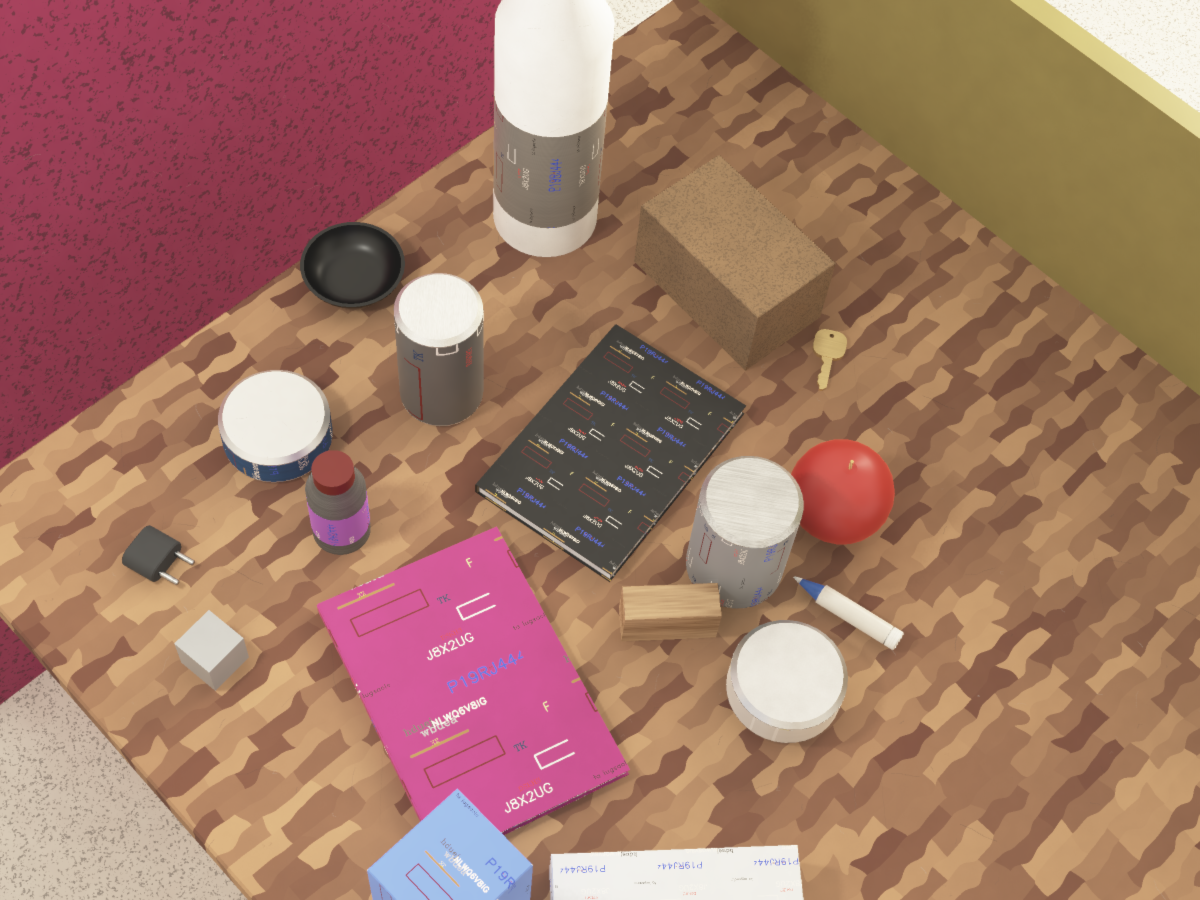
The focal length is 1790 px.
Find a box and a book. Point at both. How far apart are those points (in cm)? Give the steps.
Box: pixel (732, 261), depth ~ 141.2 cm
Book: pixel (472, 686), depth ~ 129.4 cm
Gap in the image plane ~ 37.5 cm
Depth gap = 141.2 - 129.4 = 11.8 cm
Straight-line distance = sqrt(gap in the image plane**2 + depth gap**2) = sqrt(37.5**2 + 11.8**2) = 39.3 cm
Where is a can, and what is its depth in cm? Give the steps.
Pixel: (275, 425)
Edges: (262, 372), (289, 480)
Size in pixels = sqrt((289 - 262)**2 + (480 - 372)**2) = 111 px
Real size ~ 8.8 cm
Distance from the camera = focal length * real size / size in pixels = 1790 * 8.8 / 111 = 141.9 cm
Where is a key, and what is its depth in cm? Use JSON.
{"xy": [828, 352], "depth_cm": 146.3}
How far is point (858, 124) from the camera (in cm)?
158.7
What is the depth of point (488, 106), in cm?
198.9
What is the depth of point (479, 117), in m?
1.991
